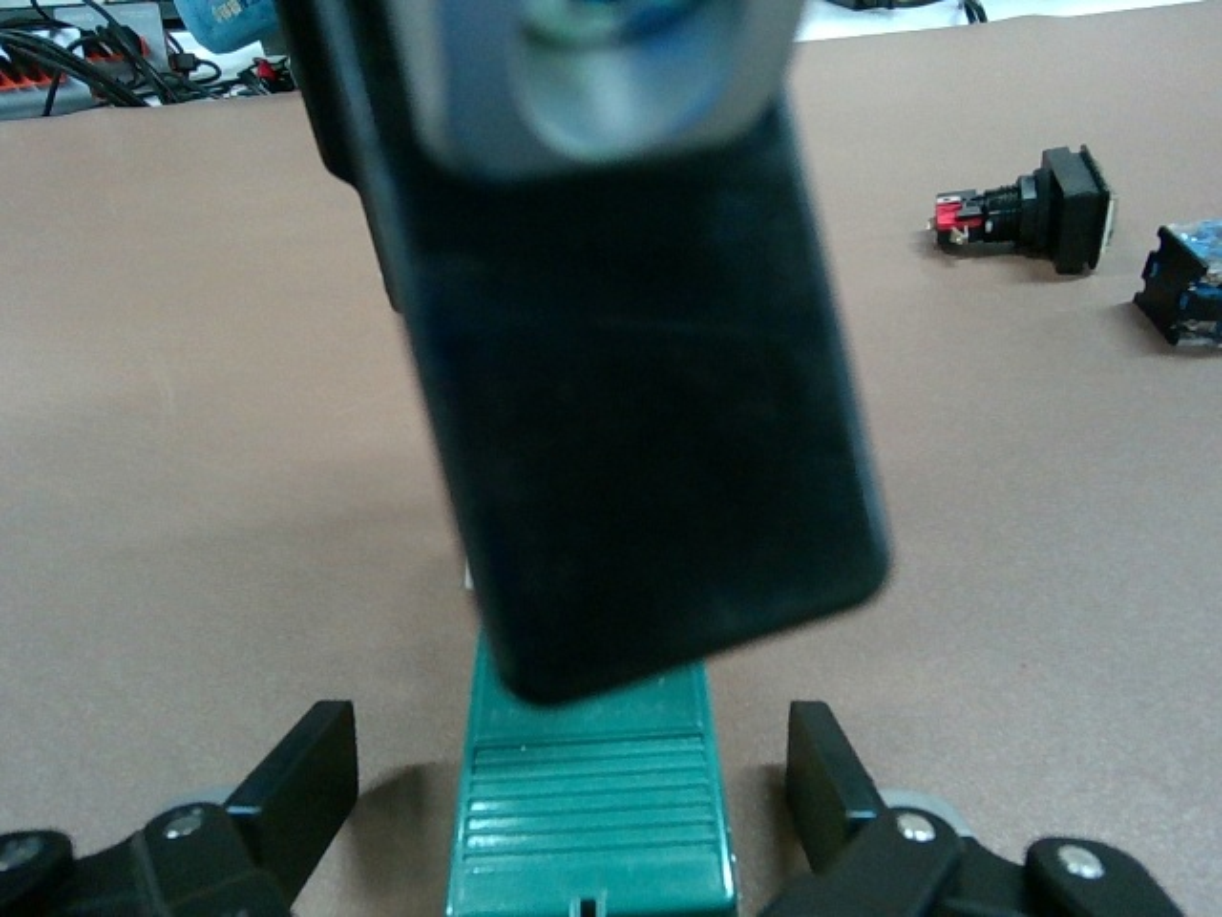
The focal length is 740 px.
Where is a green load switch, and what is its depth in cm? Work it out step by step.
Location: (592, 801)
Opposite edges: (461, 778), (720, 778)
Size in the image = 720 - 461 = 259 px
True size: about 4.1 cm
Depth = focal length * true size / size in the image = 740 * 4.1 / 259 = 11.7 cm
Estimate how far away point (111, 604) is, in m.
0.197
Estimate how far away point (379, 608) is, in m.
0.190
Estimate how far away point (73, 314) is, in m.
0.329
